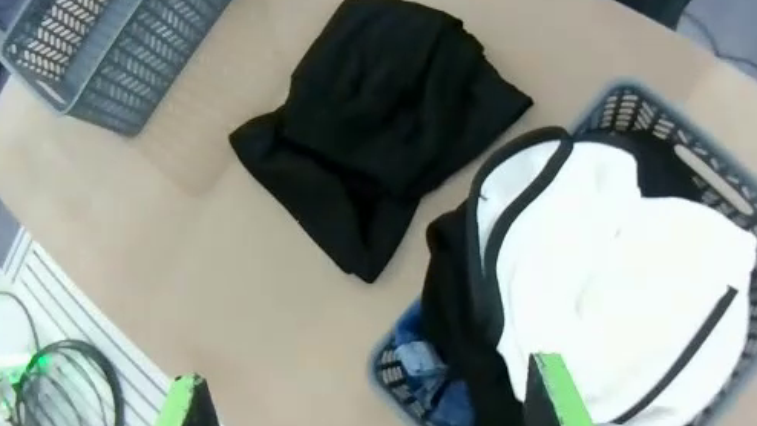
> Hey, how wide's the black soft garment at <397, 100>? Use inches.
The black soft garment at <397, 100>: about 9.8 inches.
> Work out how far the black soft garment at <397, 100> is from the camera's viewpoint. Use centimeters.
About 50.3 centimeters from the camera.
